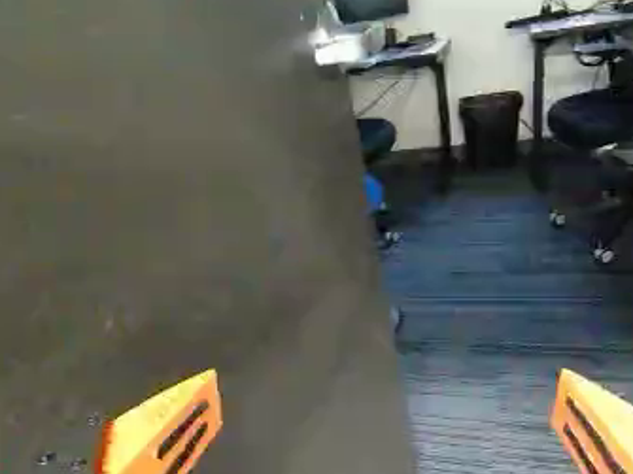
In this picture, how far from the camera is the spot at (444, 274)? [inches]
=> 73 inches
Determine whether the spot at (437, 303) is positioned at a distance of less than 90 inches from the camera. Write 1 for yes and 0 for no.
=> 1
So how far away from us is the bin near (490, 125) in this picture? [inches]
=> 103 inches
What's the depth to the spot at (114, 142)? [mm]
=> 254 millimetres
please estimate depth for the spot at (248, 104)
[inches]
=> 16 inches
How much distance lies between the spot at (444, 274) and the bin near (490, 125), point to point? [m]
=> 1.22 metres
